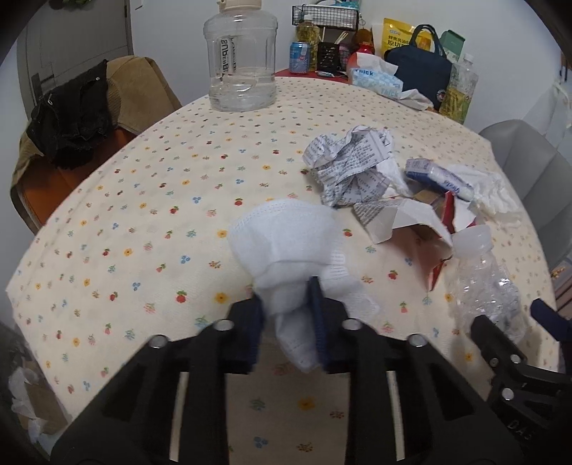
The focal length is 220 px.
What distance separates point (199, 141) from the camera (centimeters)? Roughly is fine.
25 cm.

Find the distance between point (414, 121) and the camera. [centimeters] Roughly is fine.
36 cm.

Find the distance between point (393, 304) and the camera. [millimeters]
125 mm.

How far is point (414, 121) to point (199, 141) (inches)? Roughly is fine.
16 in.

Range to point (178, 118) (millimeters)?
302 mm.

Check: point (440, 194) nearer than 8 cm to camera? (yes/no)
No.

